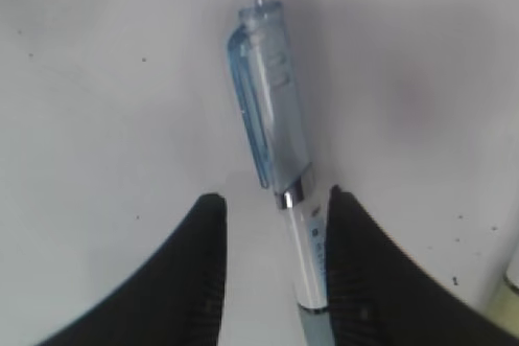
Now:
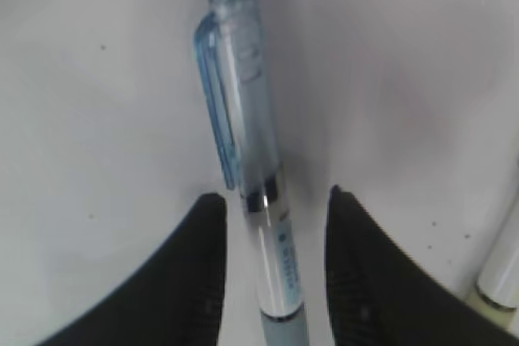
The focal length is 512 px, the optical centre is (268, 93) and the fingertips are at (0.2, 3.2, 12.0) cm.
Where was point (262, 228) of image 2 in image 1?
[296, 223]
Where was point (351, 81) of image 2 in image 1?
[372, 84]
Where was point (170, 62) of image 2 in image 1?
[206, 72]
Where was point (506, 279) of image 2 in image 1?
out of view
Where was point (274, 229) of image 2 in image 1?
[306, 224]
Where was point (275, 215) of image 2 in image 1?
[307, 211]
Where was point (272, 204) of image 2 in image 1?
[302, 201]
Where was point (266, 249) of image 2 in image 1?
[301, 243]
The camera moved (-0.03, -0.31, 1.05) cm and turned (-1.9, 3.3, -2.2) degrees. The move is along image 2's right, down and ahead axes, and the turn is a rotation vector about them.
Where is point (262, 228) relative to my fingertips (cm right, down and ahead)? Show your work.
Match in image 1: (296, 223)
Lens distortion: small
With the camera's turn undone = (296, 223) rotated by (1.9, -3.3, 2.2) degrees = (262, 205)
Disparity in y = 205 − 228 = -23 px
Pixels from centre = 205 − 93 = 112 px
Depth = (focal length × move down − pixels from centre × move ahead) / disparity = (512 × (-0.31) − 112 × 1.05) / (-23) = (-158.72 − 117.6) / (-23) = -276.32 / (-23) = 12.0 cm
Right of the camera = (x − centre x) × depth / focal length = (262 − 268) × 12.0 / 512 = -0.1 cm
Down from the camera = (y − centre y) × depth / focal length = (228 − 93) × 12.0 / 512 = 3.2 cm
From the fingertips = (right, down, depth) − fingertips = (-0.1, 3.2, 12.0) − (0.2, 3.2, 12.0) = (-0.3, 0.0, 0.0) cm
If I closed now, would that point be between the fingertips? yes
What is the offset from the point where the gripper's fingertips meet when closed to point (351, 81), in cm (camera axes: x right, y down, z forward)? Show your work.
Match in image 1: (372, 84)
Lens distortion: small, but the point shifts too little to triangulate reliably
Estimated depth ≈ 12.3 cm
Right of the camera = (x − centre x) × depth / focal length = (351 − 268) × 12.3 / 512 = 2.0 cm
Down from the camera = (y − centre y) × depth / focal length = (81 − 93) × 12.3 / 512 = -0.3 cm
From the fingertips = (right, down, depth) − fingertips = (2.0, -0.3, 12.3) − (0.2, 3.2, 12.0) = (1.8, -3.5, 0.3) cm
If I closed now, would that point be between the fingertips? no
